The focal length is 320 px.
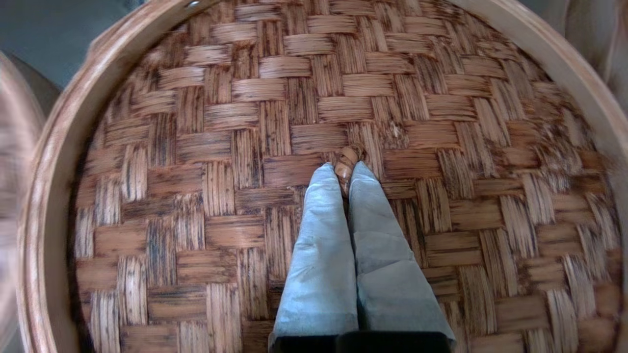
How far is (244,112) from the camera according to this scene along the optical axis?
0.576ft

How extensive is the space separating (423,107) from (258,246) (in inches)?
4.65

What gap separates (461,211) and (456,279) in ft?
0.11

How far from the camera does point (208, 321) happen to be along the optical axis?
146mm

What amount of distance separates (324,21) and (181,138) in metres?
0.11

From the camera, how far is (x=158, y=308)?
0.482 feet

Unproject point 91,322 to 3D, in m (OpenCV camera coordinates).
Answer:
(-0.106, 0.067, 0.146)

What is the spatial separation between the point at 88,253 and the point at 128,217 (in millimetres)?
25

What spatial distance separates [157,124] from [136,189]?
3.7 cm

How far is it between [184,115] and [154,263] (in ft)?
0.26

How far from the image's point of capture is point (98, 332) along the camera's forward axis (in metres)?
0.15

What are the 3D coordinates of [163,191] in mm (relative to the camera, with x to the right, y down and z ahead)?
(-79, 7, 162)

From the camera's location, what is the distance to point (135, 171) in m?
0.16

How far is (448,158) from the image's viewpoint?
0.17m

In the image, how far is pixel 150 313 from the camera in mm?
146

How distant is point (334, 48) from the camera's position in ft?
0.62

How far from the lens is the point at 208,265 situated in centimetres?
15.2

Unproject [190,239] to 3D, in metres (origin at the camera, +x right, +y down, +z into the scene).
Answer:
(-0.063, 0.029, 0.155)
